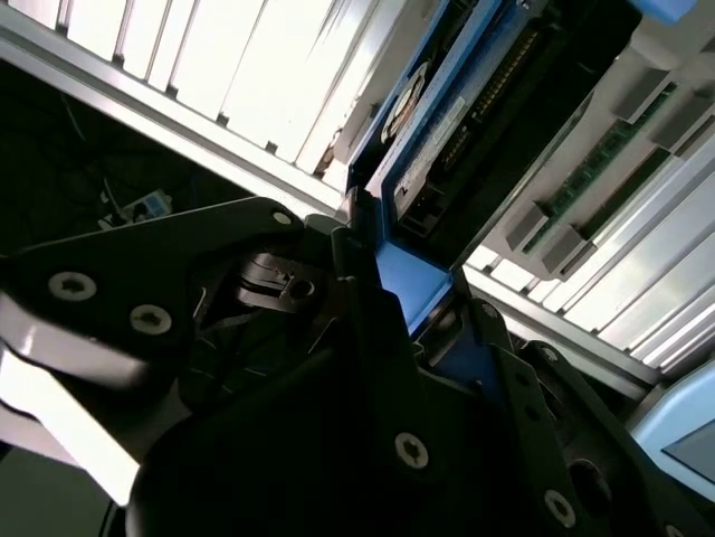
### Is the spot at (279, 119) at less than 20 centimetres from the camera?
No.

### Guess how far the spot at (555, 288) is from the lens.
About 37.4 centimetres.

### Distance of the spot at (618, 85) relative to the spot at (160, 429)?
About 33.1 centimetres.

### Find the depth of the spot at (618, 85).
About 28.6 centimetres.

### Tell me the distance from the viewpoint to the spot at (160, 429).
About 6.6 centimetres.

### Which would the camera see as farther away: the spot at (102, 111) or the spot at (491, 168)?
The spot at (102, 111).

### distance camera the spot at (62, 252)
About 7.2 centimetres.

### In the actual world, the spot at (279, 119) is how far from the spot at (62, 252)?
About 26.8 centimetres.

